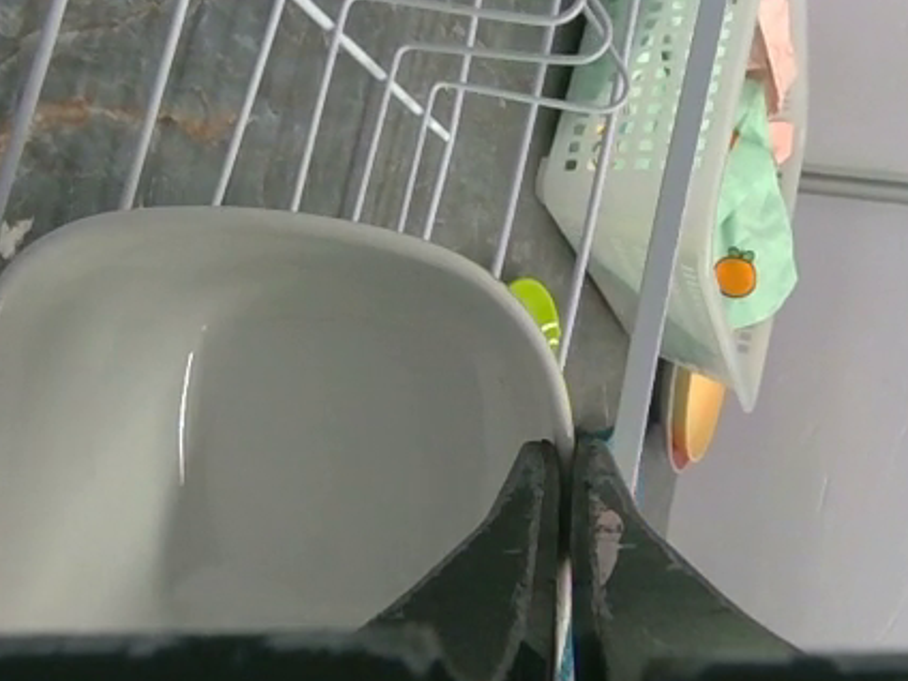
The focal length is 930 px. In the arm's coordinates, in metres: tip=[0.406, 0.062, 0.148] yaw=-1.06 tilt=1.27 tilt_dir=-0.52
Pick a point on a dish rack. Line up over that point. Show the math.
Dish rack: pixel (106, 11)
Going straight down, the gripper lands at: (168, 383)
Offset right in the image ≈ 0.058 m (measured in the arm's xy plane; from this camera angle, the point appears left of the landing spot)
Offset up in the image ≈ 0.065 m
Image right, in the arm's axes = (cos(yaw), sin(yaw)) = (cos(-1.06), sin(-1.06)) = (0.489, -0.872)
Image up, in the arm's axes = (-sin(yaw), cos(yaw)) = (0.872, 0.489)
Move = offset right × image right + offset up × image up = 0.058 × (0.489, -0.872) + 0.065 × (0.872, 0.489) = (0.085, -0.019) m
Target = tip + move = (0.406, 0.062) + (0.085, -0.019) = (0.491, 0.043) m
Distance to move = √(0.085² + (-0.019)²) = 0.087 m
Lined up before moving (within 0.02 m)? 0.087 ≥ 0.02, so no
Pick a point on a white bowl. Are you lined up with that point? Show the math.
White bowl: pixel (264, 384)
Going straight down, the gripper lands at: (168, 383)
Offset right in the image ≈ 0.008 m
Offset up in the image ≈ -0.001 m
Image right, in the arm's axes = (cos(yaw), sin(yaw)) = (cos(-1.06), sin(-1.06)) = (0.489, -0.872)
Image up, in the arm's axes = (-sin(yaw), cos(yaw)) = (0.872, 0.489)
Move = offset right × image right + offset up × image up = 0.008 × (0.489, -0.872) + (-0.001) × (0.872, 0.489) = (0.003, -0.007) m
Target = tip + move = (0.406, 0.062) + (0.003, -0.007) = (0.409, 0.055) m
Distance to move = √(0.003² + (-0.007)²) = 0.008 m
Lined up (within 0.02 m)? 0.008 < 0.02, so yes
